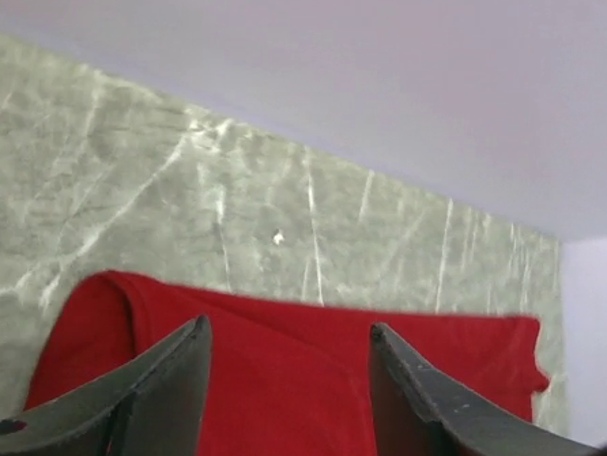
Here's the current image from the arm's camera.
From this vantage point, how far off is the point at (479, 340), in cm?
About 62.9cm.
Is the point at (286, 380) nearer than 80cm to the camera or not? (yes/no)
Yes.
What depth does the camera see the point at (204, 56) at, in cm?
About 37.0cm.
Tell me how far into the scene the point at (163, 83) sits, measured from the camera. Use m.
About 0.398m.
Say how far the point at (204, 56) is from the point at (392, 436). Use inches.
About 12.6in.
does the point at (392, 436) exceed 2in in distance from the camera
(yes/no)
Yes.
